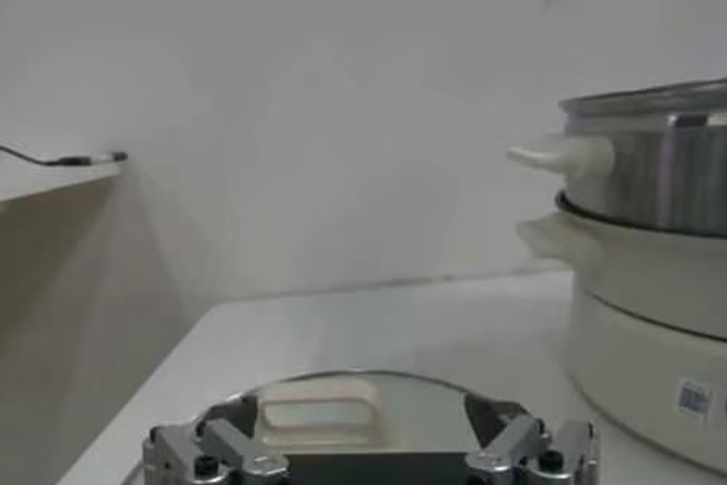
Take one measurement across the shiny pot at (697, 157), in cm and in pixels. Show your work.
Real span: about 7.5 cm
Edges: (672, 86), (672, 231)
Span in the image = 231 - 86 = 145 px
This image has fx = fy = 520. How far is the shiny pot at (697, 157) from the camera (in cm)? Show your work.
Depth = focal length * real span / span in the image = 520 * 7.5 / 145 = 26.9 cm
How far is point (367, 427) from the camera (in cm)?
32.8
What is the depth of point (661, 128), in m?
0.273
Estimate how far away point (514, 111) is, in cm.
62.8
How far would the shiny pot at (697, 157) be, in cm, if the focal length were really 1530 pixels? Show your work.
Depth = focal length * real span / span in the image = 1530 * 7.5 / 145 = 79.1 cm
